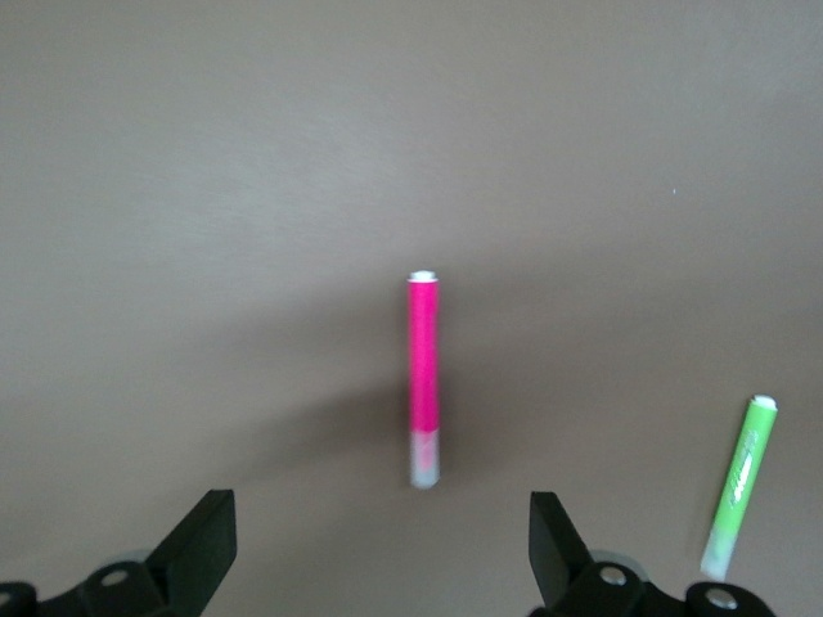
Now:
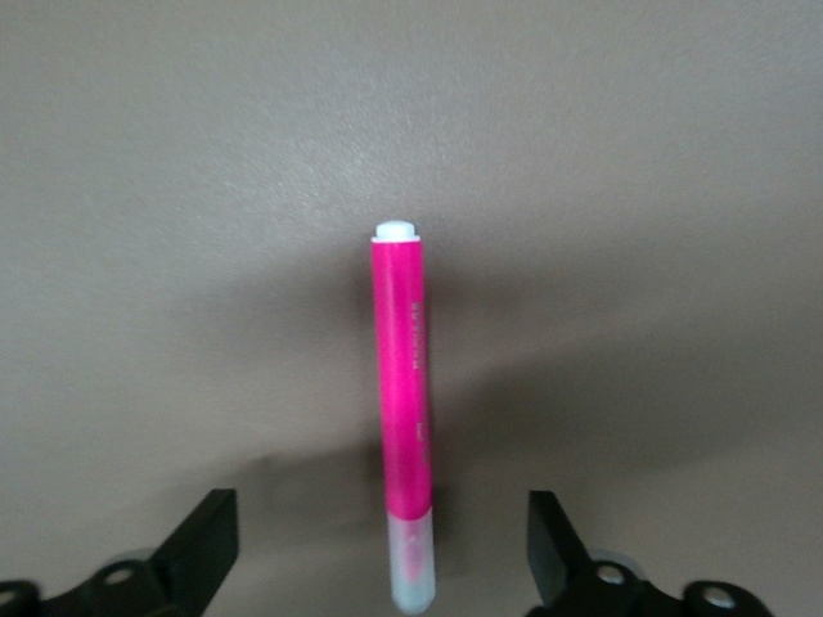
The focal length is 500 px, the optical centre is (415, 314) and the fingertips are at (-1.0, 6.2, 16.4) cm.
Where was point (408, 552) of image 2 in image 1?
[423, 452]
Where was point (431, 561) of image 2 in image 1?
[437, 458]
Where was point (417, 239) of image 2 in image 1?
[435, 280]
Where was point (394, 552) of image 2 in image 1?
[414, 451]
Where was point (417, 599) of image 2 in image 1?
[427, 480]
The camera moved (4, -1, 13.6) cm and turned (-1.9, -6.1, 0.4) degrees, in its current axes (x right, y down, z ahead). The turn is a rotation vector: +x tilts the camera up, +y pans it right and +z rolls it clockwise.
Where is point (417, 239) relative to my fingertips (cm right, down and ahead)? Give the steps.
Same point in image 1: (435, 280)
Lens distortion: small
With the camera's turn undone = (435, 280) rotated by (1.9, 6.1, -0.4) degrees = (489, 263)
Shift in x = 489 - 417 = 72 px
Pixels from centre = 489 - 415 = 74 px
Depth = (focal length * move right - pixels from centre * move ahead) / shift = (500 * 4 - 74 * 13.6) / 72 = (2000 - 1006.4) / 72 = 993.6 / 72 = 13.8 cm
Right of the camera = (x - centre x) * depth / focal length = (417 - 415) * 13.8 / 500 = 0.1 cm
Down from the camera = (y - centre y) * depth / focal length = (239 - 314) * 13.8 / 500 = -2.1 cm
From the fingertips = (right, down, depth) - fingertips = (0.1, -2.1, 13.8) - (-1.0, 6.2, 16.4) = (1.1, -8.3, -2.6) cm
If I closed now, would that point be between the fingertips? no
